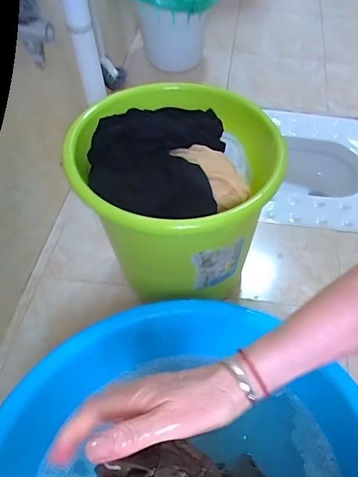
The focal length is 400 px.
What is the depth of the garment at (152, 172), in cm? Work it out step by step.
Edges: (88, 150), (224, 150)
Real size ≈ 20.0 cm
Apparent size = 224 − 88 = 136 px
Depth = focal length × real size / apparent size = 400 × 20.0 / 136 = 58.8 cm
